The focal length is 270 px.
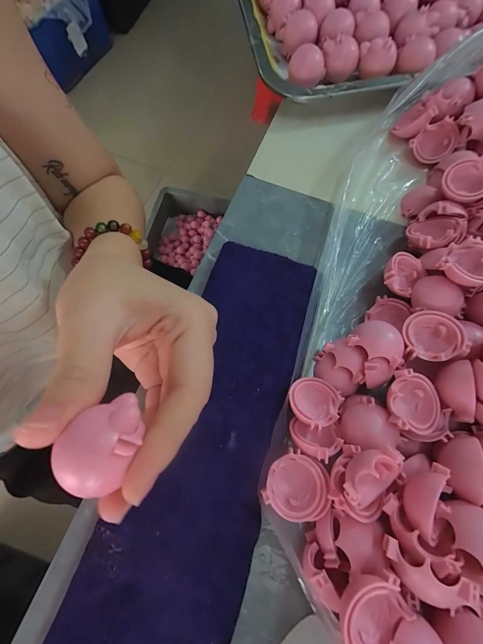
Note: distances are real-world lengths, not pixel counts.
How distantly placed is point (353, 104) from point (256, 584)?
34.9 cm

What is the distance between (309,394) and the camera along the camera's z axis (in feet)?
0.542

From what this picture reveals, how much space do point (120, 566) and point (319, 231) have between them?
24.0 centimetres

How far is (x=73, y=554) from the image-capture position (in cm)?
14.6

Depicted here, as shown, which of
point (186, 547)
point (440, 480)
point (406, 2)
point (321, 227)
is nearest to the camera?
point (440, 480)

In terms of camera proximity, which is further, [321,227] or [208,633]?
[321,227]

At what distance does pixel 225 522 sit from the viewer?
0.473 ft

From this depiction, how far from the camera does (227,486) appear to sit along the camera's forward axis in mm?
150

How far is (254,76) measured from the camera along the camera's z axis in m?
1.461

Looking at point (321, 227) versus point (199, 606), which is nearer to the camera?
point (199, 606)

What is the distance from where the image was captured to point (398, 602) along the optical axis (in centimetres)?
10.8

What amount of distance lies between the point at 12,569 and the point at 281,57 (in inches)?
48.17

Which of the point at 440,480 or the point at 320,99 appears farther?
the point at 320,99

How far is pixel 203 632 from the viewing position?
5.11 inches

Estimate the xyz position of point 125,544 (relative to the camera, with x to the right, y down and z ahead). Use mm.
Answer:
(-62, 119, 142)

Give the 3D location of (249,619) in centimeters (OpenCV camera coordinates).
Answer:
(0.4, 15.5, 13.9)

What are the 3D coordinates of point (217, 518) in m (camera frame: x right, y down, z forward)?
(-0.013, 0.107, 0.145)

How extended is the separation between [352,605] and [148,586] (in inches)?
3.91

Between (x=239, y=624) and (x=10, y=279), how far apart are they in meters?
0.239

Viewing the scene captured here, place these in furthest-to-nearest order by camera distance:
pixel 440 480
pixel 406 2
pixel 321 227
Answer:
pixel 406 2, pixel 321 227, pixel 440 480

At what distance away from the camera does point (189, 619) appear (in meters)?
0.132

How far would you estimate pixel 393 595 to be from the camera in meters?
0.109

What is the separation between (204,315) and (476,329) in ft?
0.511
